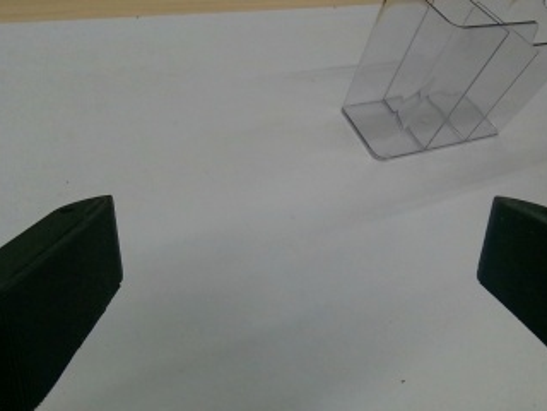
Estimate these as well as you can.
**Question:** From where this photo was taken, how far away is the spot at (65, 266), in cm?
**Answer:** 7.0 cm.

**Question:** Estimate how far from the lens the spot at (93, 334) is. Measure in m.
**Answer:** 0.170 m.

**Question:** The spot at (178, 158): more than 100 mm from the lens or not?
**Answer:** yep

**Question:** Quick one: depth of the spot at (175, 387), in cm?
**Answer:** The spot at (175, 387) sits about 16.3 cm away.

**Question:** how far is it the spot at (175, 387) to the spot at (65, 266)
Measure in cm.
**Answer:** About 11.5 cm apart.

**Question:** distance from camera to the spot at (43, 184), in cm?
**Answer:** 21.0 cm from the camera.

